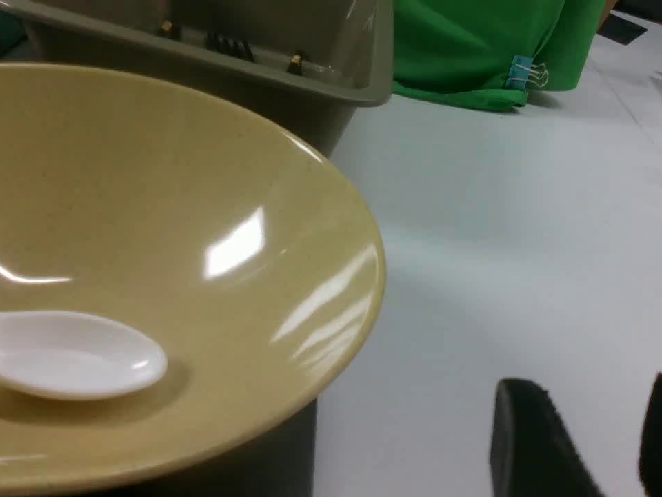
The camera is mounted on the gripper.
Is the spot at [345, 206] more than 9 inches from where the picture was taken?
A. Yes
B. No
A. Yes
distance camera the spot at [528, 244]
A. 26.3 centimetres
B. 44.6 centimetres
B. 44.6 centimetres
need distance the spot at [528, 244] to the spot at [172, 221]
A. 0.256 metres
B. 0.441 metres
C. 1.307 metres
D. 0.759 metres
A. 0.256 metres
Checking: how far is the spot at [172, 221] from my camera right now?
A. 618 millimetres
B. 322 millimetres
B. 322 millimetres
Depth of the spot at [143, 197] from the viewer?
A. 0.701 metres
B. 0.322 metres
B. 0.322 metres
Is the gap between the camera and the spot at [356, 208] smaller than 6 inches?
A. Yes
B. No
B. No
